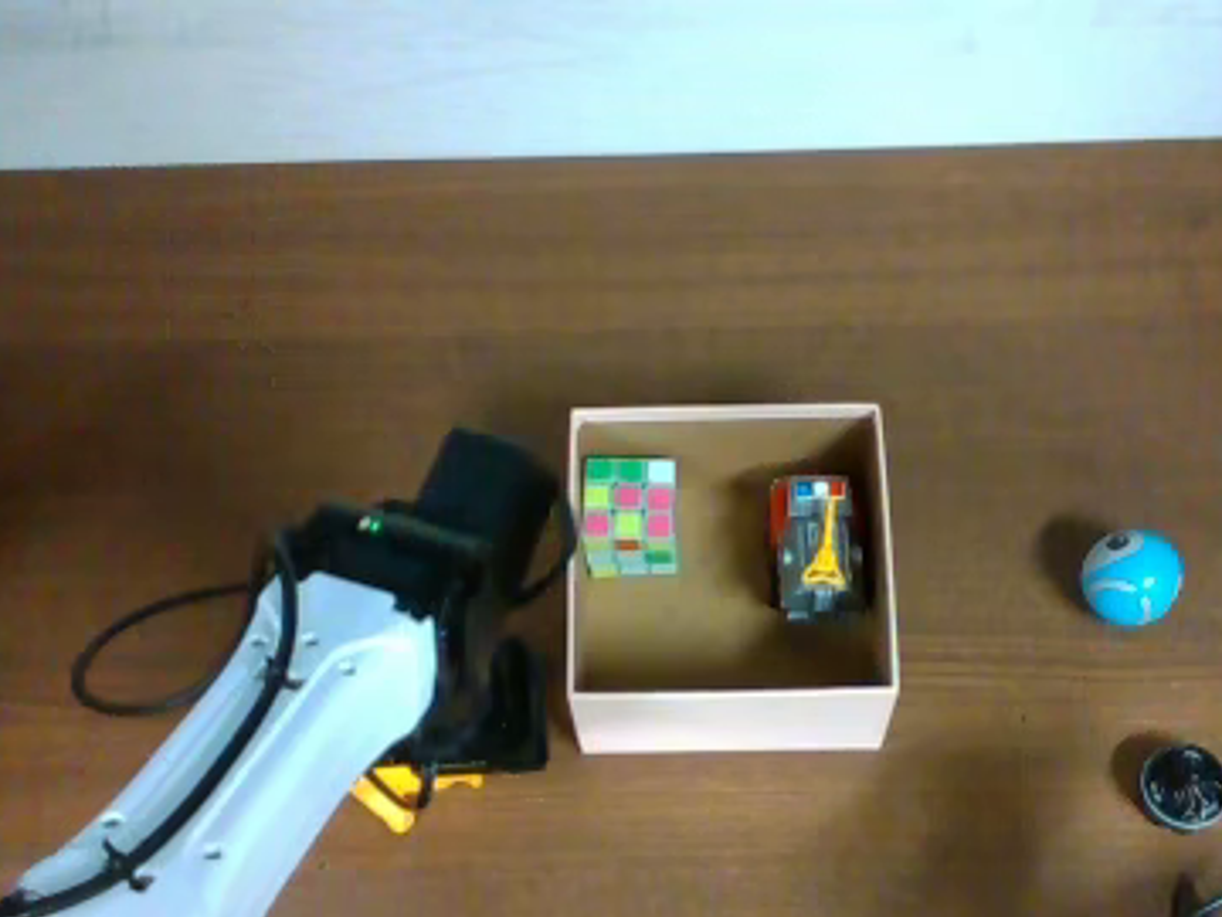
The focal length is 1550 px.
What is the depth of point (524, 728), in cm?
77.7
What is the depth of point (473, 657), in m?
0.623
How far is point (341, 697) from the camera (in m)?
0.541
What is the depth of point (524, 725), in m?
0.778
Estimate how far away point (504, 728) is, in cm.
77.5
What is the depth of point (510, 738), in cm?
77.4
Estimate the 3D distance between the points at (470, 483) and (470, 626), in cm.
9.7
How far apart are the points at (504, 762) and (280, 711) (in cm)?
25.6
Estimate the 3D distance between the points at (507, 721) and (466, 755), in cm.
2.7
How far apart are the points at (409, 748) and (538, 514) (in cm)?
13.4
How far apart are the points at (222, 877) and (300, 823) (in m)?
0.054
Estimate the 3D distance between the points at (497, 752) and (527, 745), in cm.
1.6
